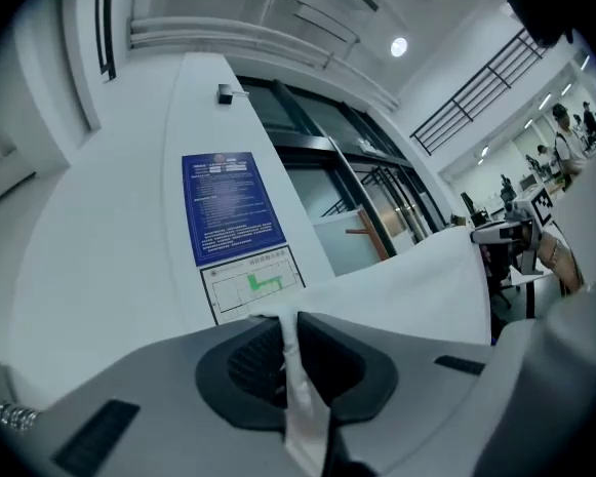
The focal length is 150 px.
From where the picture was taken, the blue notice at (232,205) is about 20 in away.
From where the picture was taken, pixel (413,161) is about 115 in away.
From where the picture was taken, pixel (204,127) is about 23 in away.
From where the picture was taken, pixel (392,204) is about 71 in away.
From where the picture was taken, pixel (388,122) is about 119 in away.
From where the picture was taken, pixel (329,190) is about 58 in away.
